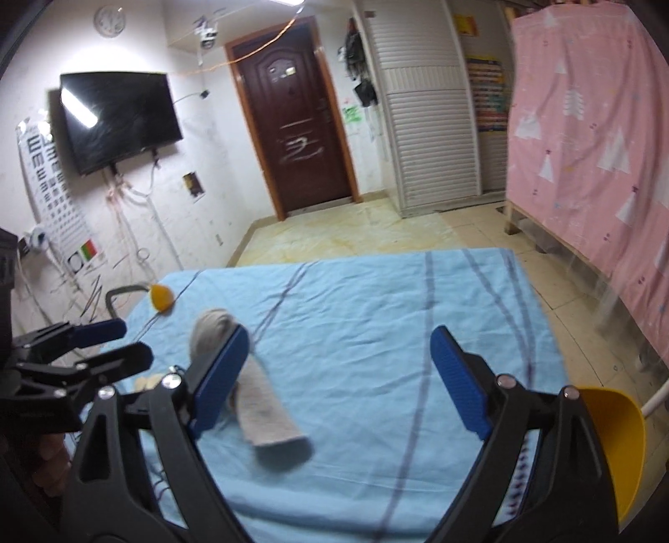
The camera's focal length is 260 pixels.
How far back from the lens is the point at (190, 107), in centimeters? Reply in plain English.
In camera coordinates, the point at (190, 107) has a depth of 159.9 centimeters.

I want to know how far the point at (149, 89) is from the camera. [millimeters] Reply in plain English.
The point at (149, 89) has a depth from the camera of 997 millimeters.

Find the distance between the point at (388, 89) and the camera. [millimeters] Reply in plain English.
The estimated depth of the point at (388, 89) from the camera is 1541 millimeters.

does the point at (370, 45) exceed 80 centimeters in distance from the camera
yes

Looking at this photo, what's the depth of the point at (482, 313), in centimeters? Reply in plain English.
From the lens, the point at (482, 313) is about 20.1 centimeters away.

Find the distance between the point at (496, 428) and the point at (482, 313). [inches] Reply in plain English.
The distance separating the point at (496, 428) and the point at (482, 313) is roughly 6.9 inches.

